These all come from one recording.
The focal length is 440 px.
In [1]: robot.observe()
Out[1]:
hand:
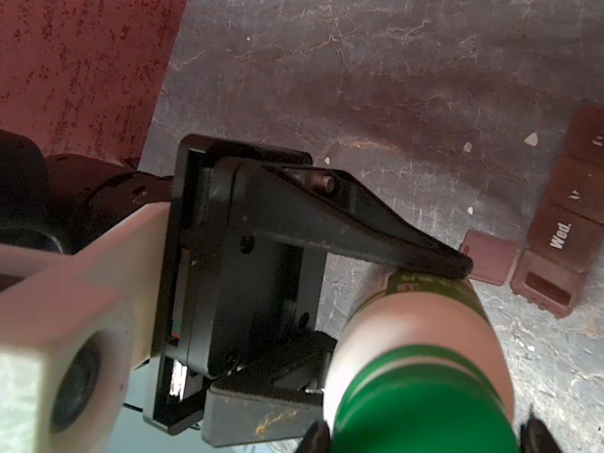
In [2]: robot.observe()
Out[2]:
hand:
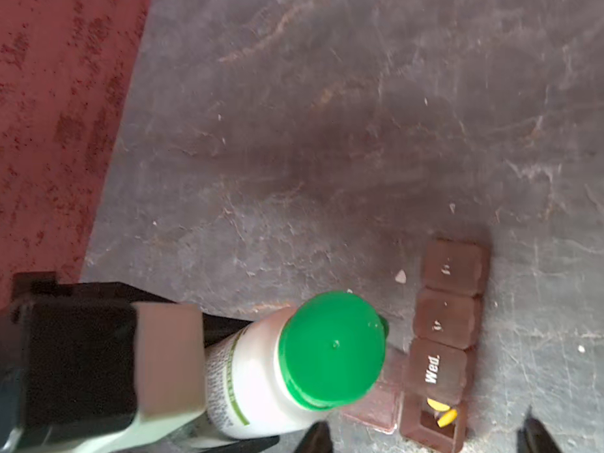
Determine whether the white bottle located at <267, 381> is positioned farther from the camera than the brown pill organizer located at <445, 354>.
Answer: no
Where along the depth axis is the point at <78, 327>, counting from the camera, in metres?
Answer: 0.126
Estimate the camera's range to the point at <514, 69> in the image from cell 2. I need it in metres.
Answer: 0.260
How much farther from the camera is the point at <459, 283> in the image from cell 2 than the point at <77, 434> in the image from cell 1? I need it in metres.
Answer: 0.136
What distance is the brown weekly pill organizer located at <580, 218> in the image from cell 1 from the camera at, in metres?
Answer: 0.220
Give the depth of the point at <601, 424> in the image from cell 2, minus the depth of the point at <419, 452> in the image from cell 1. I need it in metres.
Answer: 0.120
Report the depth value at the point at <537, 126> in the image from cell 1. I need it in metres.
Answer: 0.261
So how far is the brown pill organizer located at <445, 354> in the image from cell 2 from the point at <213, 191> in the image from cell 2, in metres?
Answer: 0.316
